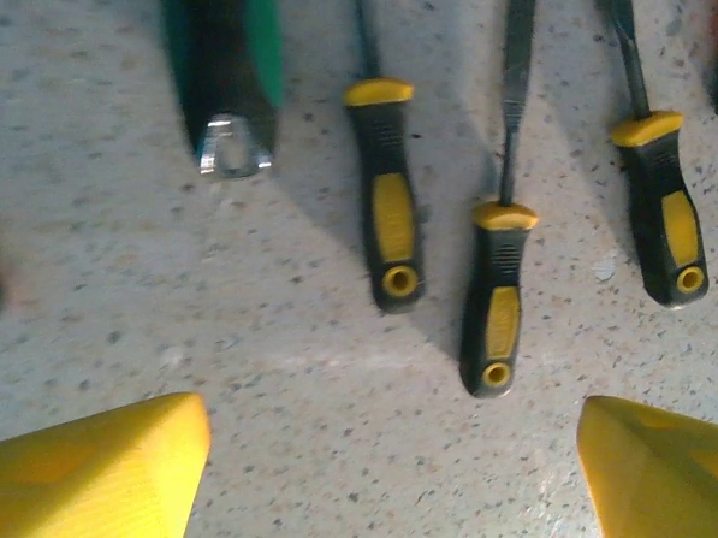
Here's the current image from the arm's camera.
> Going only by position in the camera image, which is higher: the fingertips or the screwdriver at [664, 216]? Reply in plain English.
In the camera image, the screwdriver at [664, 216] appears higher than the fingertips.
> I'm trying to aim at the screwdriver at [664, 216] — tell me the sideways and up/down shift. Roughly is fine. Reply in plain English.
Translate 0.08 m to the right and 0.02 m up.
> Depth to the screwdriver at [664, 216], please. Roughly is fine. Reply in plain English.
Approximately 0.13 m.
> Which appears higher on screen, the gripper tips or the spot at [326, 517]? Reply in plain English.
The gripper tips are higher in the picture.
